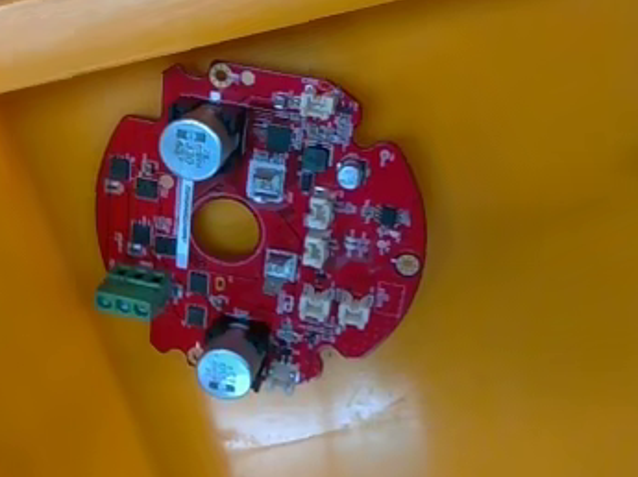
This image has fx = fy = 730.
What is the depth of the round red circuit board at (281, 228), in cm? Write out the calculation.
Physical span: about 9.1 cm
Opposite edges: (99, 178), (422, 267)
Apparent span = sqrt((422 - 99)^2 + (267 - 178)^2) = 335 px
Depth = focal length * physical span / apparent span = 730 * 9.1 / 335 = 19.8 cm
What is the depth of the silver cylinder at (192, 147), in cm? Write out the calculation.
Physical span: about 1.7 cm
Opposite edges: (167, 167), (224, 124)
Apparent span = sqrt((224 - 167)^2 + (167 - 124)^2) = 71 px
Depth = focal length * physical span / apparent span = 730 * 1.7 / 71 = 17.5 cm
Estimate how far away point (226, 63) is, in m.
0.183
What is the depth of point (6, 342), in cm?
17.3
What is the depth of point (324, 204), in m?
0.185
